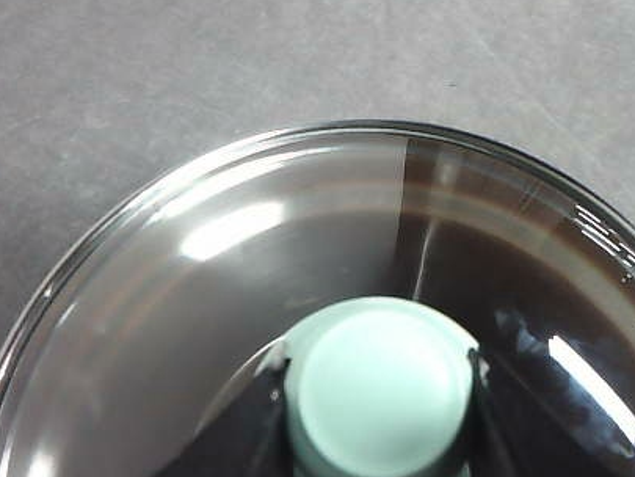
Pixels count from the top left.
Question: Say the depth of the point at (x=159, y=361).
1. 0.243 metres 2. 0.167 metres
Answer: 2

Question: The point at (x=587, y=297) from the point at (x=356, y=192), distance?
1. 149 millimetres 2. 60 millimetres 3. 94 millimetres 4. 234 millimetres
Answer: 2

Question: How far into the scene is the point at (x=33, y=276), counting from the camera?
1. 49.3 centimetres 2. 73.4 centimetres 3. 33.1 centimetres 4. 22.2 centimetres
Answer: 3

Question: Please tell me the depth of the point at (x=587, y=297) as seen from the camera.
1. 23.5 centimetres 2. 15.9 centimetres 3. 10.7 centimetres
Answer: 2

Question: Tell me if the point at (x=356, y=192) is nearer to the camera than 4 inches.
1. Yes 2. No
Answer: 2

